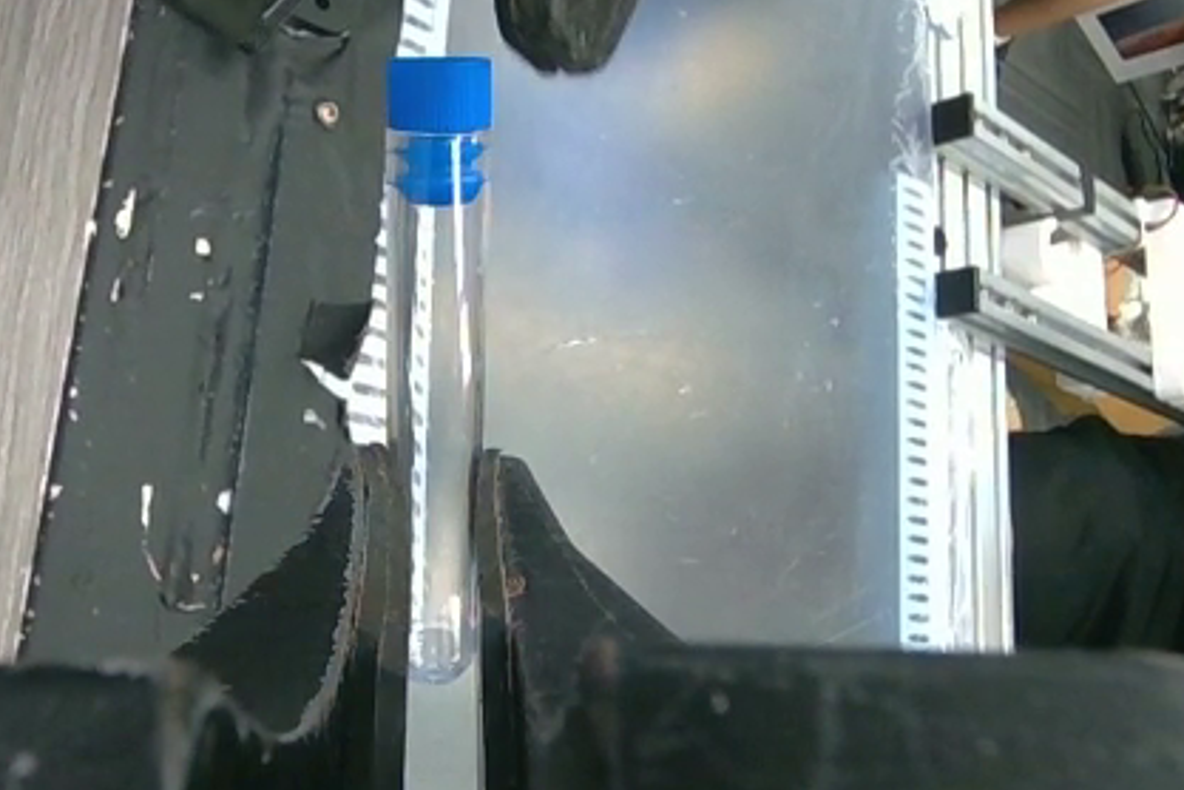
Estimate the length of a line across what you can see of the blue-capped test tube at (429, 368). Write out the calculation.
Actual size: about 1.2 cm
Opposite edges: (390, 367), (481, 370)
Apparent size = sqrt((481 - 390)^2 + (370 - 367)^2) = 91 px
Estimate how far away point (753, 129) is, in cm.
59.3
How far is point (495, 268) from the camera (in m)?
0.46
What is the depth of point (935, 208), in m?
0.70
